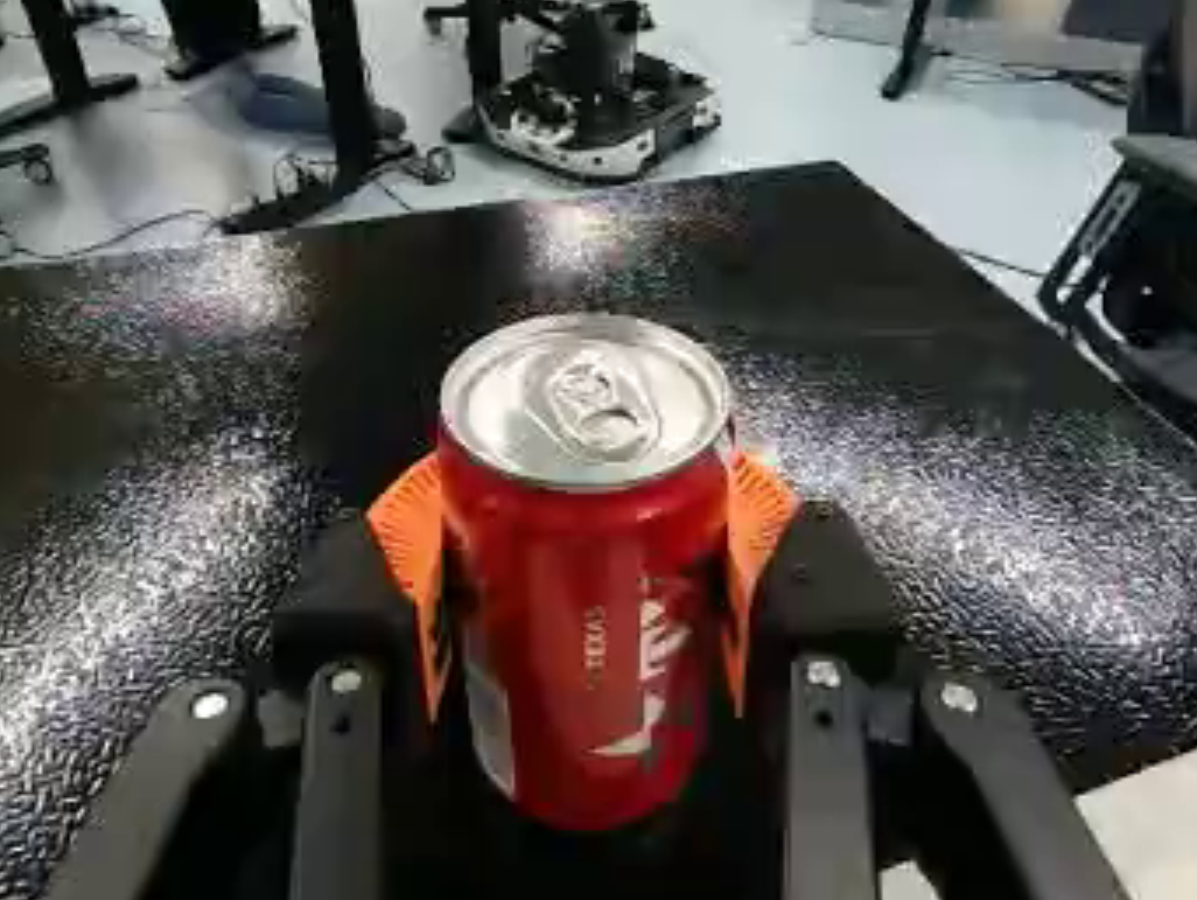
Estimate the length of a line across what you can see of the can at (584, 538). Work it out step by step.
Actual span ≈ 11.4 cm
Endpoints: (584, 316), (584, 828)
Span in the image = 828 − 316 = 512 px
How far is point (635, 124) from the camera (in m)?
2.22
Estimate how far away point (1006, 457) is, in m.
0.30
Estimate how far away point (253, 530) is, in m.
0.26
